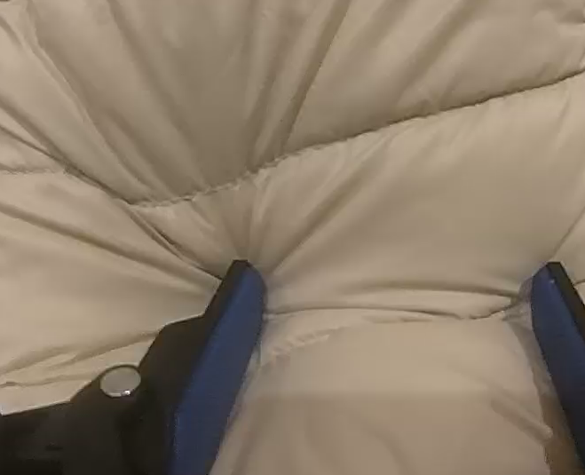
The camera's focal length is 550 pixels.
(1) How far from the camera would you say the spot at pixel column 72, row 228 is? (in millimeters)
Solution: Around 103 mm.
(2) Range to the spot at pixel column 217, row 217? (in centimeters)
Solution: Around 11.3 cm.
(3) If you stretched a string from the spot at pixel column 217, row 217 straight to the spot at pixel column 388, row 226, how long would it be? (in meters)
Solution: Around 0.035 m.
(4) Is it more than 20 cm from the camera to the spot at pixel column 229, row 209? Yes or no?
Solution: No.
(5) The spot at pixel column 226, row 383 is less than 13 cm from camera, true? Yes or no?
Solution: Yes.
